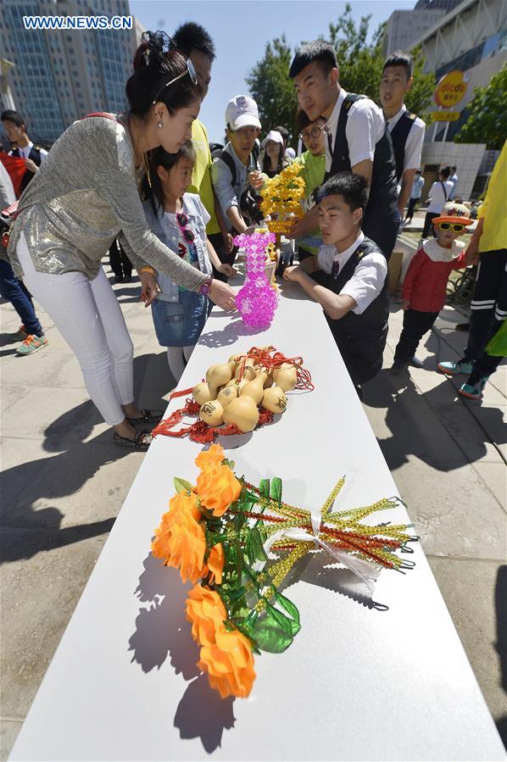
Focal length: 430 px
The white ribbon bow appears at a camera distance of 2.5 ft.
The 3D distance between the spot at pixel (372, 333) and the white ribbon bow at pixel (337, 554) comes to 4.0 ft.
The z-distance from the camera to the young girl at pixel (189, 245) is 5.8 ft.
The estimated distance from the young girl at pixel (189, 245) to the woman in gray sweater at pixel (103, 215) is 1.4 ft.
